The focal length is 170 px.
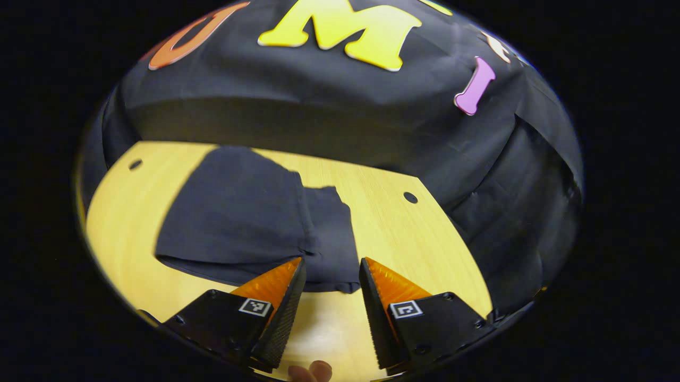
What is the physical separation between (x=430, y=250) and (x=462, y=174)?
1.715 ft

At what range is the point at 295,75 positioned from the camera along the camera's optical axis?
26.5 centimetres

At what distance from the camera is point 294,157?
45.2 centimetres

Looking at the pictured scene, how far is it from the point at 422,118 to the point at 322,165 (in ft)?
1.093

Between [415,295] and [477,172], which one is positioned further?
[477,172]

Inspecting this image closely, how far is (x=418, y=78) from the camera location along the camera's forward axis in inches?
11.80

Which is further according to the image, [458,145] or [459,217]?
[459,217]

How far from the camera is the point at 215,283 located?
0.496ft

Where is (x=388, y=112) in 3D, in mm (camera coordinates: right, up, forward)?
(128, 235, 376)

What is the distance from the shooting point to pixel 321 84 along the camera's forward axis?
293 millimetres

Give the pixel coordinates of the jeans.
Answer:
(249, 223)

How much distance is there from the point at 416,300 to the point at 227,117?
0.470m

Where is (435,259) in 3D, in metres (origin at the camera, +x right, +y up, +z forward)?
(0.245, -0.187, 0.348)

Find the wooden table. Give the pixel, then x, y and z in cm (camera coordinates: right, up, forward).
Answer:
(419, 244), at (20.3, -14.3, 37.2)

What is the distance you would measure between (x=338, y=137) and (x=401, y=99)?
0.667 ft

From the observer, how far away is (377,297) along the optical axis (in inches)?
3.06

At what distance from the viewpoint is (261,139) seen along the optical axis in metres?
0.382

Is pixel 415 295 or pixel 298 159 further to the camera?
pixel 298 159

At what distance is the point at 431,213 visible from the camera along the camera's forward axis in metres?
0.490
